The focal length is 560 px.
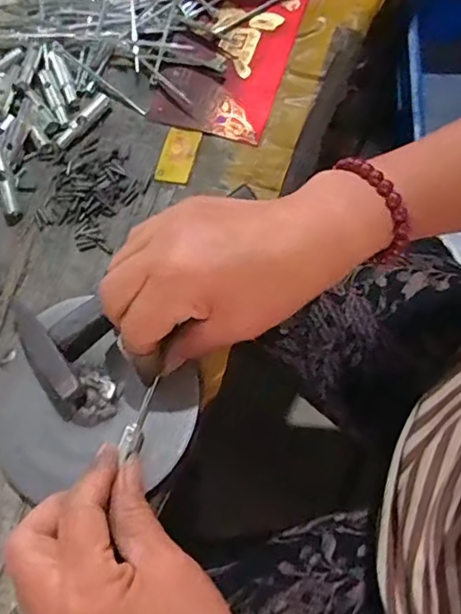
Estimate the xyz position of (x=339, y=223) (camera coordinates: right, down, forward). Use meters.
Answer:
(0.056, -0.043, 0.288)

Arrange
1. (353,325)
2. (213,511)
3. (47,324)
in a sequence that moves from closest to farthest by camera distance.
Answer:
(47,324) → (353,325) → (213,511)

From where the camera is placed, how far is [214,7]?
17.12 inches

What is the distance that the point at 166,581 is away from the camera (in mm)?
277

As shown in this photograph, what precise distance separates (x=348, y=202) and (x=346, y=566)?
335 mm

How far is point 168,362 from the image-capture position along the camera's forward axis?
330mm

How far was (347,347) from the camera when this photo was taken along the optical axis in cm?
51.2

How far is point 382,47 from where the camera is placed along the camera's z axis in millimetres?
913

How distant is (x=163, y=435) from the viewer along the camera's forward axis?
13.18 inches

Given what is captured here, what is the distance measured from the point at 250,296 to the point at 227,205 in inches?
2.16

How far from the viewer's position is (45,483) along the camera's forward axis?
0.328m

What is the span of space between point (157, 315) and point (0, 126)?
218mm

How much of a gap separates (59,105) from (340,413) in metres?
0.373

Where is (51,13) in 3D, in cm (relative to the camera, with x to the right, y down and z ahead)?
(-14.0, -23.1, 42.9)

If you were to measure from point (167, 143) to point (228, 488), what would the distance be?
67.6 centimetres

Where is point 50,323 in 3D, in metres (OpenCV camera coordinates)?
(-0.115, 0.010, 0.358)

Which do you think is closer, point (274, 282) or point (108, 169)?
point (274, 282)

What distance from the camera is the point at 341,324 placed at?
0.506 meters

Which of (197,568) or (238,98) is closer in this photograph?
(197,568)

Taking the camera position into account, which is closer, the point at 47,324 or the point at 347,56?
the point at 47,324

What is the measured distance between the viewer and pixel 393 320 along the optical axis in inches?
19.75

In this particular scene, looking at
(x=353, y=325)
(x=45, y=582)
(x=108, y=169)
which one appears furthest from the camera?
(x=353, y=325)

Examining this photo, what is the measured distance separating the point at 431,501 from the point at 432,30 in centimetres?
80.1
